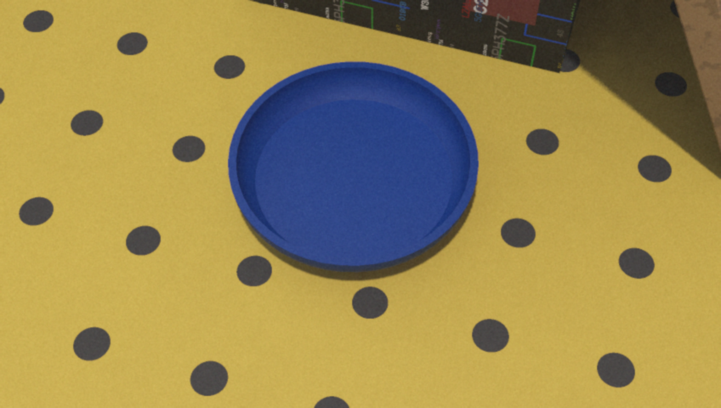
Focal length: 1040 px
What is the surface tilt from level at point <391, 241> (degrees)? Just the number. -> 0
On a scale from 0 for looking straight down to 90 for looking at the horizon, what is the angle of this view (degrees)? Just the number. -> 33
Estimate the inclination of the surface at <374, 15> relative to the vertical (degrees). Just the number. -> 0
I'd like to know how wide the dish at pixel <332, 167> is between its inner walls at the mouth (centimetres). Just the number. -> 6.3
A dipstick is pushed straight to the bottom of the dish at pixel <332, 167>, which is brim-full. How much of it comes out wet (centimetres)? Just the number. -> 0.9
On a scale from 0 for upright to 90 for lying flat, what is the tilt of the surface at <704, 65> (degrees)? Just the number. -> 0
